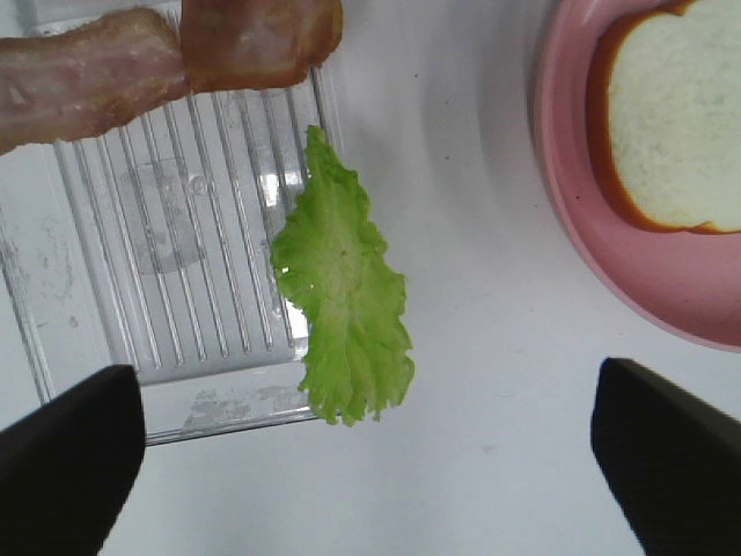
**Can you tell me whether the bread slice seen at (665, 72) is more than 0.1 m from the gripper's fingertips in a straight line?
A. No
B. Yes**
B

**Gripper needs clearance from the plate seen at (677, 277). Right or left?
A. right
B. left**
B

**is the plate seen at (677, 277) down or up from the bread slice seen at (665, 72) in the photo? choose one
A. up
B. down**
B

